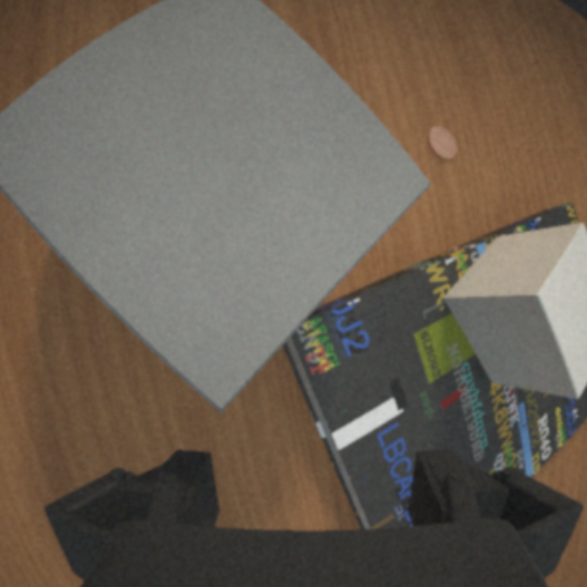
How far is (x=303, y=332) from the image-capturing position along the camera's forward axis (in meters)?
0.15

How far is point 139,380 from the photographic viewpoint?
0.490 ft

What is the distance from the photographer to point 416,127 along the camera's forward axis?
0.20 meters

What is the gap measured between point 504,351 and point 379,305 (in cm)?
6.4

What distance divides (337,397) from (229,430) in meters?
0.05

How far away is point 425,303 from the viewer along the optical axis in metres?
0.17

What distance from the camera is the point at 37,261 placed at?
138mm

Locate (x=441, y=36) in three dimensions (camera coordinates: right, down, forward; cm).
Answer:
(9.6, -17.9, 21.7)

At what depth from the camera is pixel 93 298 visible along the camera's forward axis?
145 millimetres

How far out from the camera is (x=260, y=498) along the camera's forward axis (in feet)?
0.53

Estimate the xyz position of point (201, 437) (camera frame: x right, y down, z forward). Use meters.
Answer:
(-0.040, 0.061, 0.156)

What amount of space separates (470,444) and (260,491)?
0.368 feet

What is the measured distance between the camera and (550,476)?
237 millimetres

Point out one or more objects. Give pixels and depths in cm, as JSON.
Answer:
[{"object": "book", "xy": [422, 383], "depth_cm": 17.3}, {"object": "coin", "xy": [442, 142], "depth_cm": 20.6}, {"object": "box", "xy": [203, 178], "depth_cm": 7.9}, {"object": "block", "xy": [536, 309], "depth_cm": 13.0}]

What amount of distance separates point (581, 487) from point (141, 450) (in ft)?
1.18
